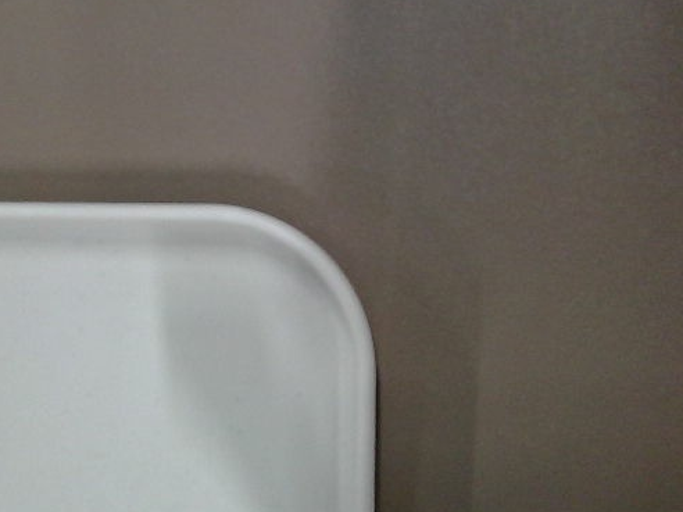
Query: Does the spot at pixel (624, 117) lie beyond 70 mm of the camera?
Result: Yep.
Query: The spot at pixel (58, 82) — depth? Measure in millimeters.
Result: About 153 mm.
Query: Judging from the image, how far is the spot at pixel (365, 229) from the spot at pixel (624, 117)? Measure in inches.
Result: About 2.2 in.
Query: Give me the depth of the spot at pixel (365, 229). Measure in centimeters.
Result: About 14.2 cm.
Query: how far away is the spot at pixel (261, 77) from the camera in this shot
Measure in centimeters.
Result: About 14.3 cm.
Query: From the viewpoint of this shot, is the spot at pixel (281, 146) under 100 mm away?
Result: Nope.
